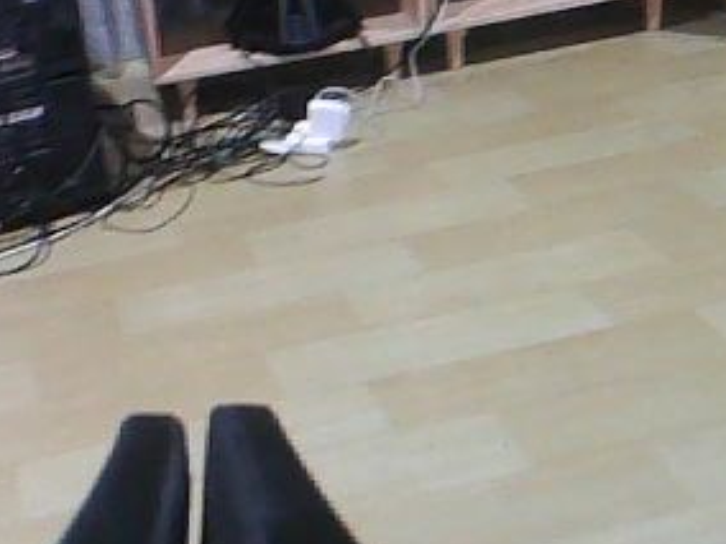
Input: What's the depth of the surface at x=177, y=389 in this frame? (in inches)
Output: Close to 69.0 inches.
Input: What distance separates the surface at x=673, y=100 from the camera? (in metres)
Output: It's about 2.498 metres away.
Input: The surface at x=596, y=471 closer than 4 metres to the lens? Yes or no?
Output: yes
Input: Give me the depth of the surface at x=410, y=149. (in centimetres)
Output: The camera is 239.3 centimetres from the surface at x=410, y=149.
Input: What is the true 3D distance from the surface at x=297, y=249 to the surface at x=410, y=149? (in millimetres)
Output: It comes to 411 millimetres.
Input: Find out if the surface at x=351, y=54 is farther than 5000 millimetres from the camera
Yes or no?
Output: no
